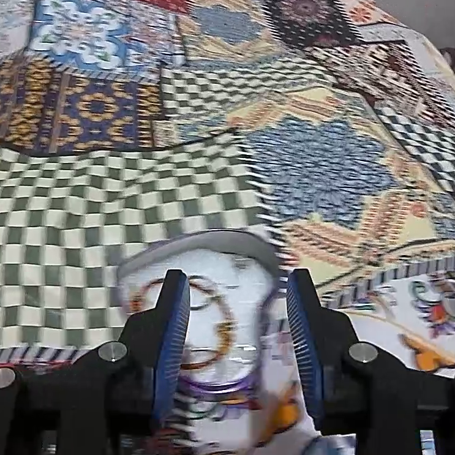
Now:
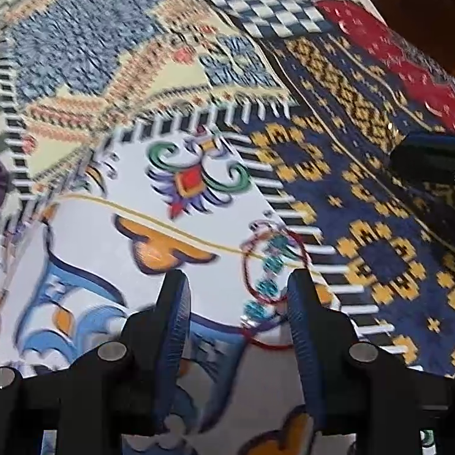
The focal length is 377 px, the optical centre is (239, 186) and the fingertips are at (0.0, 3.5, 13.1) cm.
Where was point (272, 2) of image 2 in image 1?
[449, 156]
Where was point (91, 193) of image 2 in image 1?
[377, 314]
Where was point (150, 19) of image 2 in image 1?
[382, 168]
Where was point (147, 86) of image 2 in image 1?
[396, 232]
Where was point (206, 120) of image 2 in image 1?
[438, 267]
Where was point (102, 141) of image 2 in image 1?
[375, 273]
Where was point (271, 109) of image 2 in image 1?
out of view
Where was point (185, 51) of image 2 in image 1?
[418, 206]
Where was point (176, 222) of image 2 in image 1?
[435, 341]
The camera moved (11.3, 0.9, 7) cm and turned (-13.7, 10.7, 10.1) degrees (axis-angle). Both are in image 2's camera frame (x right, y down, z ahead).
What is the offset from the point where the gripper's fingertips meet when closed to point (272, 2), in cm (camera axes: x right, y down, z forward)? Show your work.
Match in image 1: (449, 156)
Lens distortion: too large to triangulate
Estimated depth ~ 30.2 cm
Right of the camera ~ 2.9 cm
Down from the camera ~ -16.2 cm
Offset = (right, down, depth) - fingertips = (2.9, -16.2, 30.2) - (0.0, 3.5, 13.1) = (2.9, -19.7, 17.1) cm
Between the fingers? no
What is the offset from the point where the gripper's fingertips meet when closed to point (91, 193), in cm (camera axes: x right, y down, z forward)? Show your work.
Match in image 1: (377, 314)
Lens distortion: too large to triangulate
Estimated depth ~ 15.3 cm
Right of the camera ~ -6.4 cm
Down from the camera ~ 0.3 cm
Offset = (right, down, depth) - fingertips = (-6.4, 0.3, 15.3) - (0.0, 3.5, 13.1) = (-6.4, -3.2, 2.2) cm
Between the fingers? no
